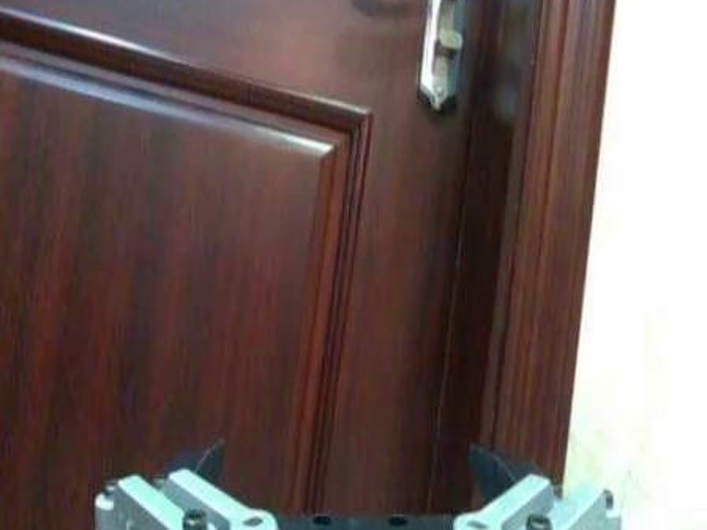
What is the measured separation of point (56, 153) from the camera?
19.17 inches

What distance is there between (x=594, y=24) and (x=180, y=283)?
1.418 ft

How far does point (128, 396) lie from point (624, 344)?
1.584 feet

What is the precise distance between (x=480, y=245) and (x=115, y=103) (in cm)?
38.0

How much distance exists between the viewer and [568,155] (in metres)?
0.475

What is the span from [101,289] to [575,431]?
465mm

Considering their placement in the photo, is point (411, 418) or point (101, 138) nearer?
point (101, 138)

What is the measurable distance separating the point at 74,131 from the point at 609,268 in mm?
527

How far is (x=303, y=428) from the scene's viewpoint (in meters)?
0.531

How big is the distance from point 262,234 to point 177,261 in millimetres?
88

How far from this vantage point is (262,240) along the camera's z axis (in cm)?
52.8

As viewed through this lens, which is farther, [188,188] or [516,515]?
[188,188]

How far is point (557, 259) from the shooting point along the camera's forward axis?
0.468 m

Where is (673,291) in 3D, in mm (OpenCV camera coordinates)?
(310, 20, 513)

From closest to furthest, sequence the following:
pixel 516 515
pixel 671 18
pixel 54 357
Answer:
pixel 516 515
pixel 54 357
pixel 671 18

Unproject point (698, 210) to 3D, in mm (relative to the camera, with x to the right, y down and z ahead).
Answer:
(338, -39, 522)

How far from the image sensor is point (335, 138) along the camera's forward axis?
547 millimetres

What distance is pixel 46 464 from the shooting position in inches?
18.79

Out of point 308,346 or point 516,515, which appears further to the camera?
point 308,346

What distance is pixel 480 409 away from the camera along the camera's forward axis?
1.567ft

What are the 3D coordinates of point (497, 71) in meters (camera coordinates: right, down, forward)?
(0.148, -0.148, 0.541)

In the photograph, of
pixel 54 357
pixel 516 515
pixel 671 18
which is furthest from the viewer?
pixel 671 18

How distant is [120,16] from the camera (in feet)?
1.648
